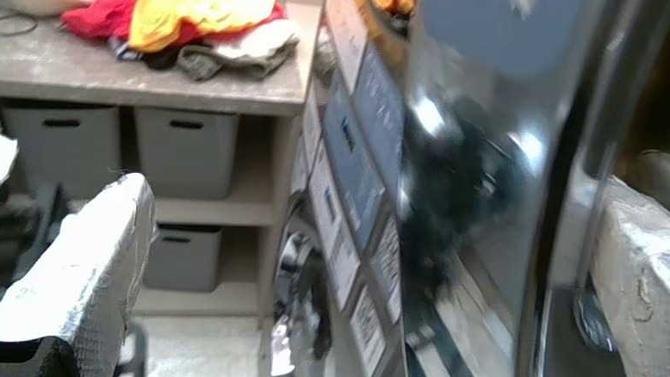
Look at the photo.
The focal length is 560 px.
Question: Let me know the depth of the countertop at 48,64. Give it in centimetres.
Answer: Roughly 119.5 cm.

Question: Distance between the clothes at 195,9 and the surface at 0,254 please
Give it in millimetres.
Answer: About 889 mm apart.

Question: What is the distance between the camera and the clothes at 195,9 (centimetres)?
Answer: 118.8 cm, roughly.

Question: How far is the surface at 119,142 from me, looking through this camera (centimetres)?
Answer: It's 138.7 cm away.

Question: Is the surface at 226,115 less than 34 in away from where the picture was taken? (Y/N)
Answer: N

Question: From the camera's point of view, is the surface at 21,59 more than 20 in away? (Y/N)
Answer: Y

